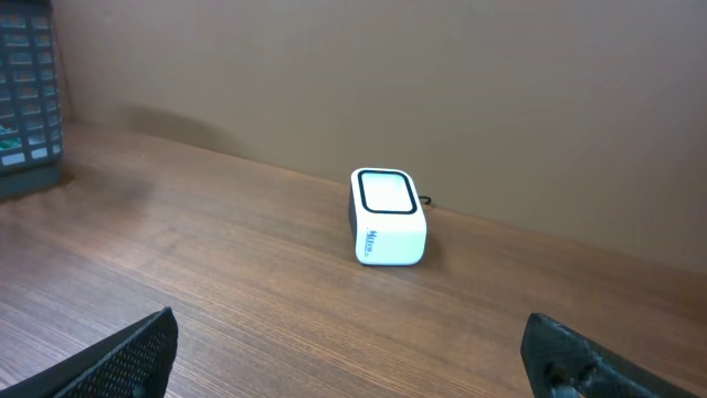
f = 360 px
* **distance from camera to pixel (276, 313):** 36.2 centimeters.
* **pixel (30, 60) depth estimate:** 48.7 centimeters.
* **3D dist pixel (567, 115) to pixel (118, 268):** 61.6 centimeters.
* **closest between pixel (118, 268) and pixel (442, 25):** Pixel (118, 268).
